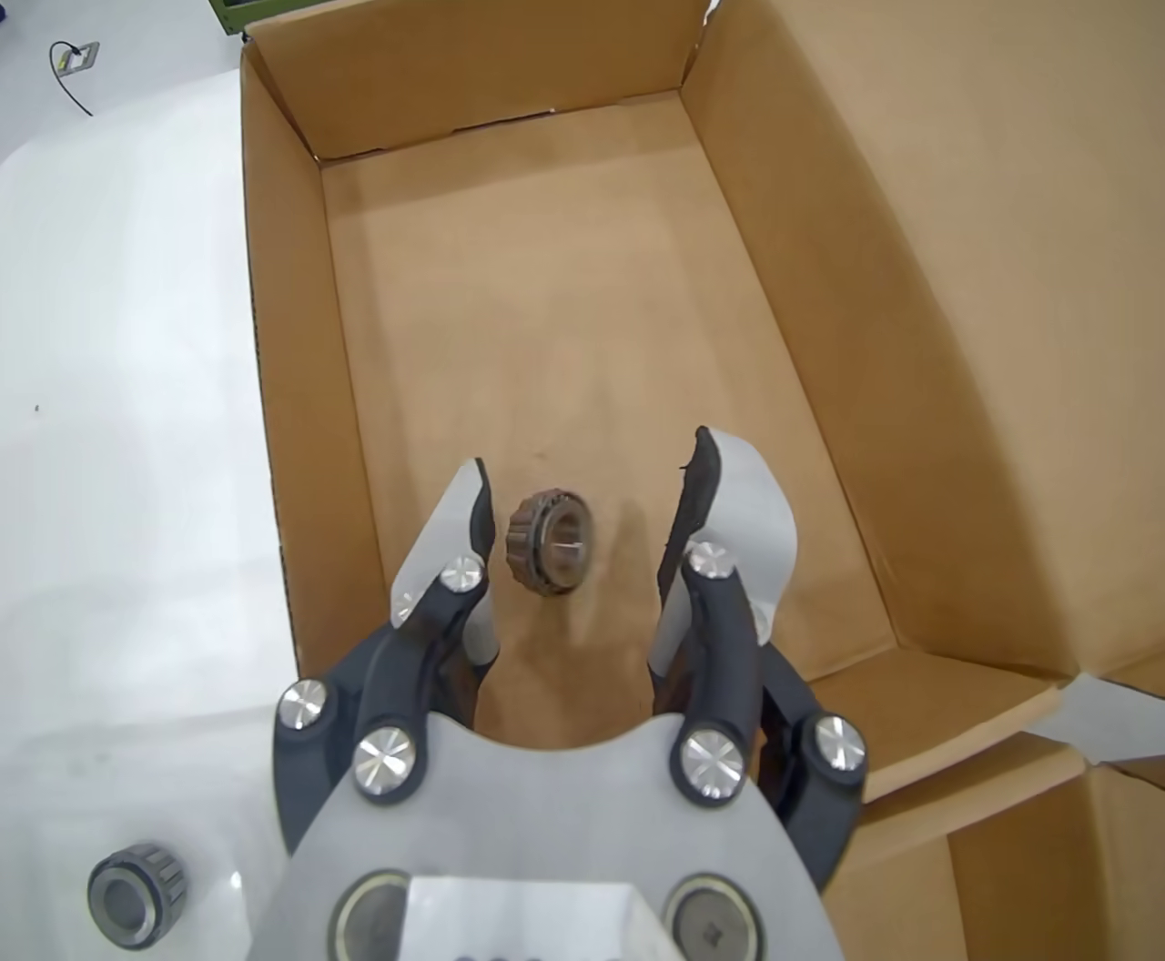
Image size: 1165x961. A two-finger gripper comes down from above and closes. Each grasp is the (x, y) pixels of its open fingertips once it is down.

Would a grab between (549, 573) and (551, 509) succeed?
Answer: No

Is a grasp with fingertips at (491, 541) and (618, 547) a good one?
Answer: Yes

